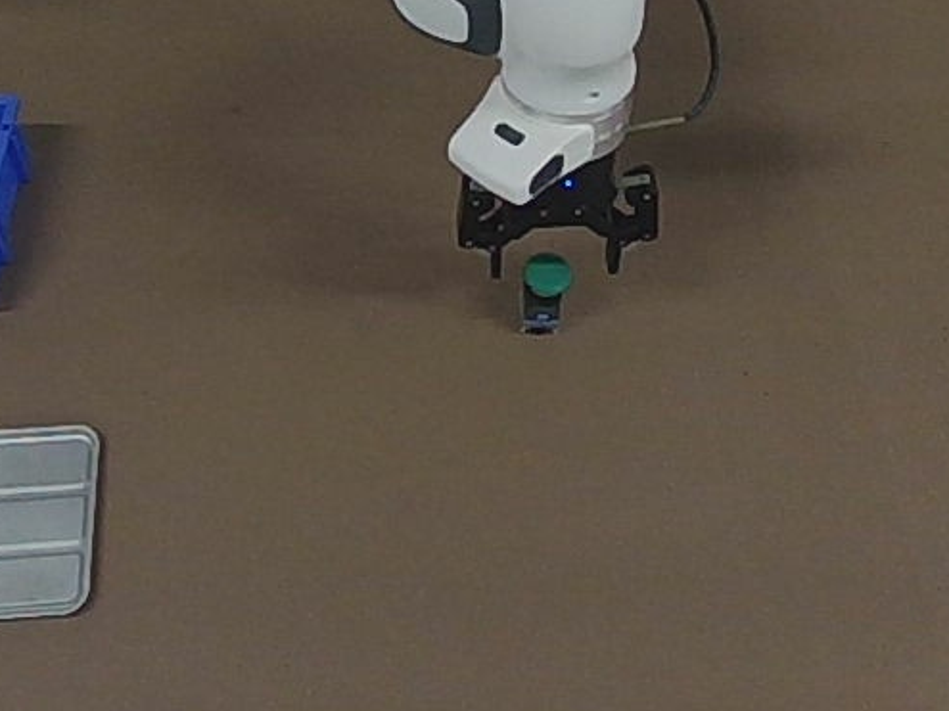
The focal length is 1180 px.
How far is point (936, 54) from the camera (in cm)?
117.4
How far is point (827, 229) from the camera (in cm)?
105.1
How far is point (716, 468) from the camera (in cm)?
92.4
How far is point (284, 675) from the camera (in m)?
0.829
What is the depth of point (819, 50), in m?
1.174
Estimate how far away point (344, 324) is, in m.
0.991
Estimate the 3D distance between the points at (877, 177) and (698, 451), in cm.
33.4
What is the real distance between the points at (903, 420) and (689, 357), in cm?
17.3
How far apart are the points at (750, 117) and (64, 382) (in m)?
0.671
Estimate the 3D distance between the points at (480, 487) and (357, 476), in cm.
9.5
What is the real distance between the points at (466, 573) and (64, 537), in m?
0.300
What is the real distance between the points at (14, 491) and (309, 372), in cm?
24.4
